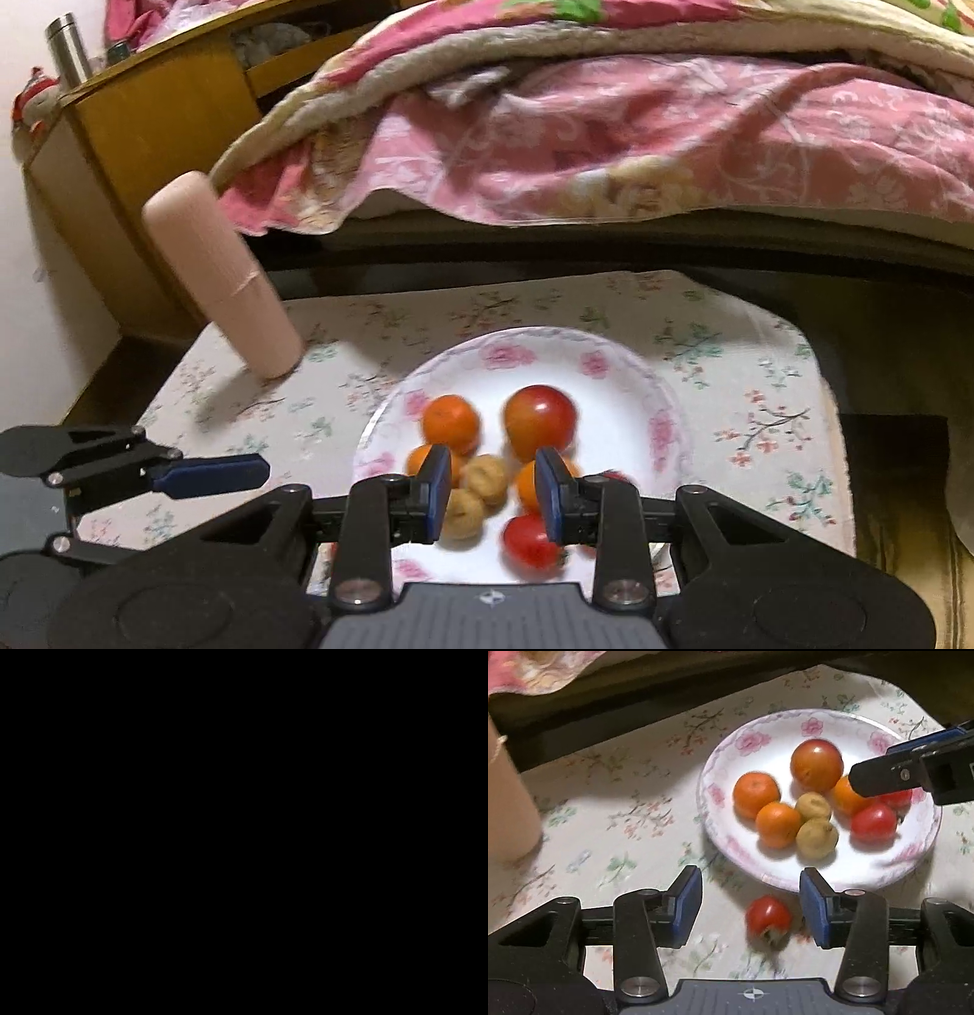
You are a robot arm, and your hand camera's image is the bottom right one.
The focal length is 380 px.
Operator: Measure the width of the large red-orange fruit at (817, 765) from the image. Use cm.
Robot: around 4.1 cm
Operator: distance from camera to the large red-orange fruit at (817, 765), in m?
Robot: around 0.277 m
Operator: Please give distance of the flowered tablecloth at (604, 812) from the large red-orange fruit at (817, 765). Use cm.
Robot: around 17.8 cm
